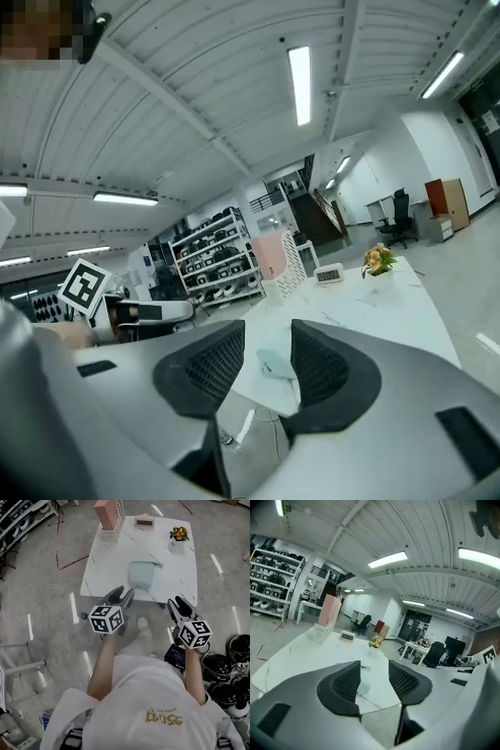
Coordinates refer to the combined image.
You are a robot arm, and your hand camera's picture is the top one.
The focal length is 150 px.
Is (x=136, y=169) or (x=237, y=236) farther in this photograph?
(x=237, y=236)

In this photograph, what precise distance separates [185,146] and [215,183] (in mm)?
1480

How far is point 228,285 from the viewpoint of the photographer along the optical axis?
3520mm

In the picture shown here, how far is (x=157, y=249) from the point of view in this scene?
508.6 centimetres

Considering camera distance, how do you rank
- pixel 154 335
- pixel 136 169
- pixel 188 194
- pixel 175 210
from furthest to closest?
1. pixel 175 210
2. pixel 188 194
3. pixel 136 169
4. pixel 154 335

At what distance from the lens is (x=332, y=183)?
4320 millimetres

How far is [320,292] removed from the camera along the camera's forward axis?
0.587 metres

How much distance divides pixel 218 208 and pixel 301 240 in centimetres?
257.7

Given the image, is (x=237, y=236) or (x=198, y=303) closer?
(x=237, y=236)

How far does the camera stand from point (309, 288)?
68.9 centimetres

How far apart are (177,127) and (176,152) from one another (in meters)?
0.483

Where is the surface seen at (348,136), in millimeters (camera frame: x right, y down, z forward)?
(2223, -2627, 2581)

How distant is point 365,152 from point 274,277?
4480 millimetres

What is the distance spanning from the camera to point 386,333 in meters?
0.229

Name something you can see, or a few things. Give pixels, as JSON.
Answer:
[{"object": "pouch", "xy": [274, 364]}]

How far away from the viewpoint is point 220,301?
11.093 feet

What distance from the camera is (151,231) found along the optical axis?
173.56 inches

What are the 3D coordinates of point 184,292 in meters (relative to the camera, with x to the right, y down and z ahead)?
(-1.816, 1.170, 4.004)
